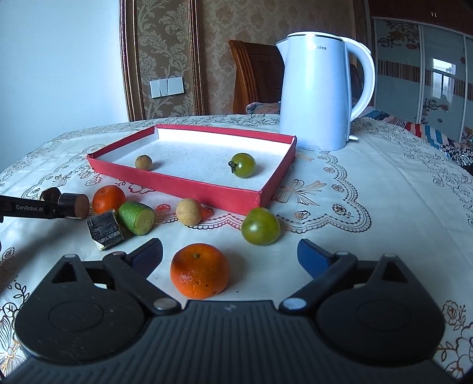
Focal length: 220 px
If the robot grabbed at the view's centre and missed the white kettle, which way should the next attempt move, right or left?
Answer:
Right
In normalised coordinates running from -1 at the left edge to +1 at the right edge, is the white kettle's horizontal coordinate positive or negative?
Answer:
Positive
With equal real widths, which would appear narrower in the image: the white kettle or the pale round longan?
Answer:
The white kettle
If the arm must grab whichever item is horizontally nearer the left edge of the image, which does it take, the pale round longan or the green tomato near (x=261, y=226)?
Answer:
The pale round longan
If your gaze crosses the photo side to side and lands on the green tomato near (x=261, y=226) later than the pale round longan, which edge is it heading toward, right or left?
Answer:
Right
